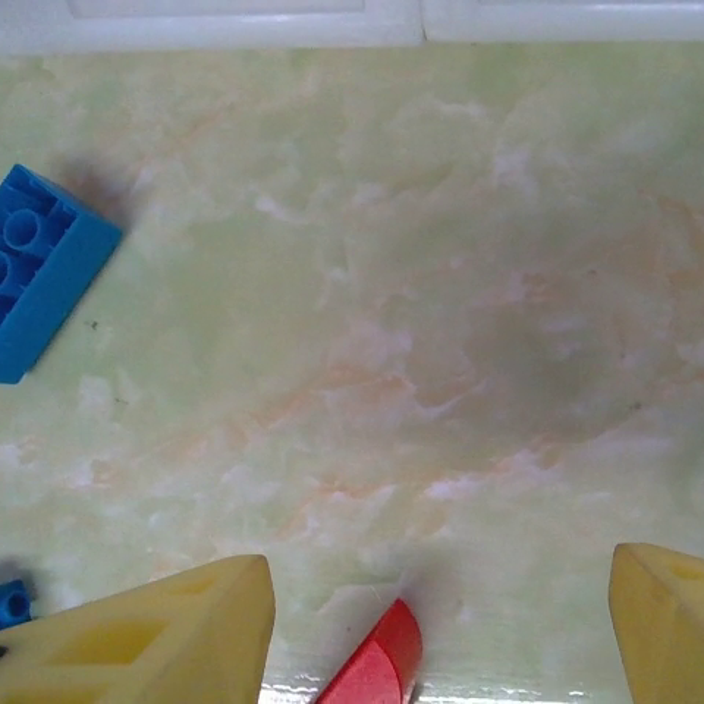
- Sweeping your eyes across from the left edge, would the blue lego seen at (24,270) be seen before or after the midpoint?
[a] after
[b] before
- b
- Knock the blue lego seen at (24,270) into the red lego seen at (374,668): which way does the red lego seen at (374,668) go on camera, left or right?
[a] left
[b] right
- b
